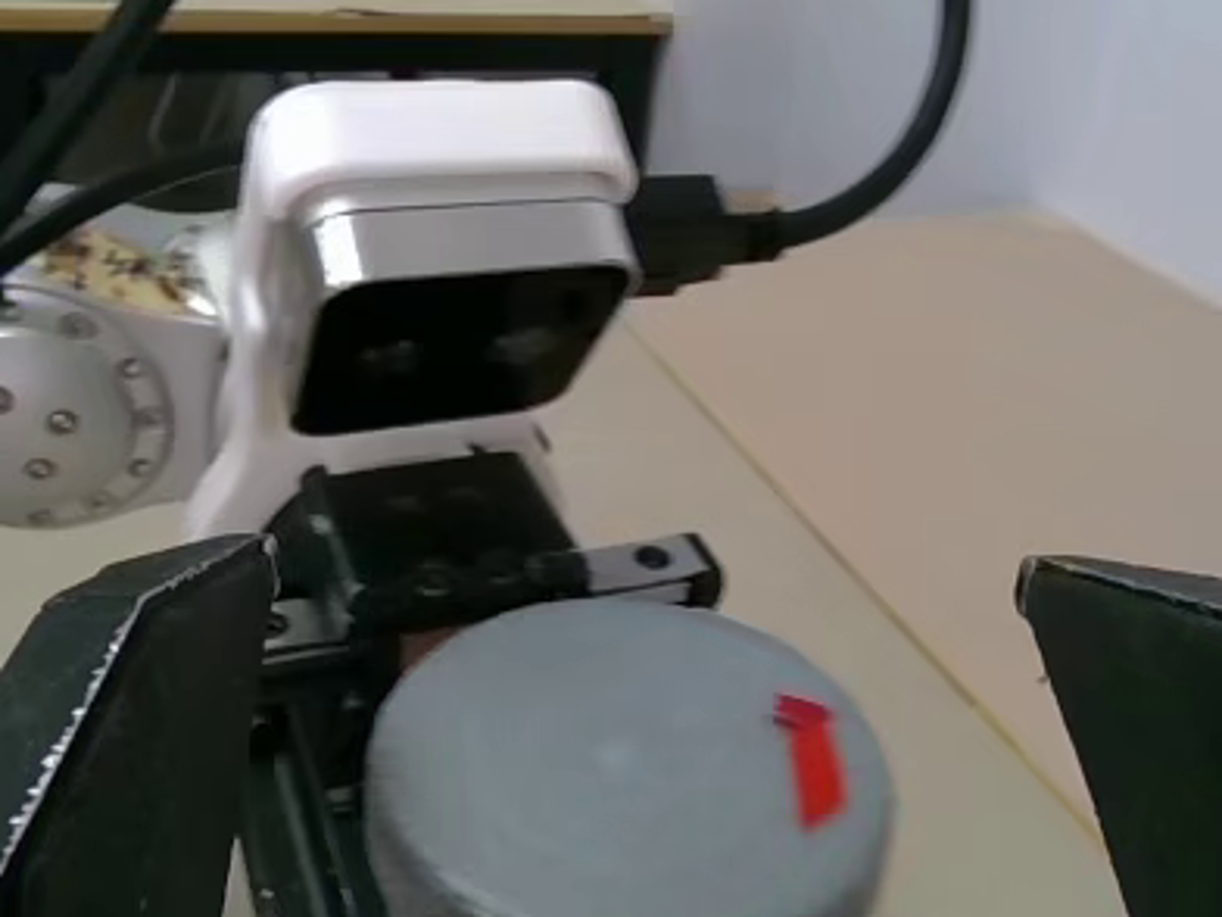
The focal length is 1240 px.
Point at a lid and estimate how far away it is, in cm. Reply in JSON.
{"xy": [621, 793], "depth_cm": 11.6}
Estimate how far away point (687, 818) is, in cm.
11.3
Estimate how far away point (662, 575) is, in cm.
20.1
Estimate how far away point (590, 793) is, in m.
0.116
